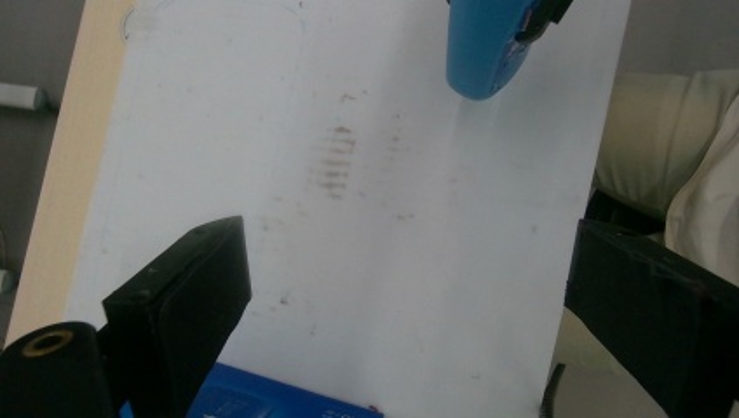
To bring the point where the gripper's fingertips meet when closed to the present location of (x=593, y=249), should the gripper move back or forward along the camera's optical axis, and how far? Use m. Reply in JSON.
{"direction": "back", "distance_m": 0.030}

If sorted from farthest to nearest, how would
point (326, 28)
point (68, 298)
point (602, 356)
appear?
point (602, 356)
point (68, 298)
point (326, 28)

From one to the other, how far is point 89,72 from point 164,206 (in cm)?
19.8

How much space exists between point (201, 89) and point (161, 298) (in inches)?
15.67

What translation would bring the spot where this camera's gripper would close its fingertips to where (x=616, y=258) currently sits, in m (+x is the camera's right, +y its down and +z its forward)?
(0.041, 0.003, -0.037)

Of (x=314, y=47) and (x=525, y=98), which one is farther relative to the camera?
(x=314, y=47)

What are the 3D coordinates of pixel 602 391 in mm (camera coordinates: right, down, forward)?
(538, 421, 870)

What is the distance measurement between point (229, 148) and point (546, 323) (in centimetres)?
35.5

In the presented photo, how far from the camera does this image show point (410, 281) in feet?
1.187

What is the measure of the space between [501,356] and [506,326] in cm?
2.8

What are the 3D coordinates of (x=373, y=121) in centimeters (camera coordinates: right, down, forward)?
(0.4, -8.8, 37.4)

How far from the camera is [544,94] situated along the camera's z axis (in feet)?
1.154

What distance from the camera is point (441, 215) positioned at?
0.360m

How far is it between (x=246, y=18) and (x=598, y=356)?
0.559 meters

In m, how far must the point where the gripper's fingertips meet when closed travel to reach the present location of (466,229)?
0.256

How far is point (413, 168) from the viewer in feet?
1.201

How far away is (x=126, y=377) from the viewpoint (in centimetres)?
6.4

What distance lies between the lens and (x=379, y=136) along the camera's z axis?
373 millimetres

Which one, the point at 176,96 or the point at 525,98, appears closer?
the point at 525,98

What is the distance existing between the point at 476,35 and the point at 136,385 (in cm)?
21.9

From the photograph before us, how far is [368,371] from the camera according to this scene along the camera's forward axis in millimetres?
364

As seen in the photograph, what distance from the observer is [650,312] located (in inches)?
2.67

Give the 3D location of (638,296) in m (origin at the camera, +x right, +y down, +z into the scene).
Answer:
(0.051, 0.016, 0.071)

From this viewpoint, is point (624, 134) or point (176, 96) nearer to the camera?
point (176, 96)

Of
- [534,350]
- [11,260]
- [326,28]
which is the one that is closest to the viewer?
[534,350]

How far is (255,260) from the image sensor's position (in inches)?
15.21

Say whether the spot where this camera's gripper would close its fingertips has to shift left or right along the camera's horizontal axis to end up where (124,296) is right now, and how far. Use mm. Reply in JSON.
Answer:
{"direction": "left", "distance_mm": 50}
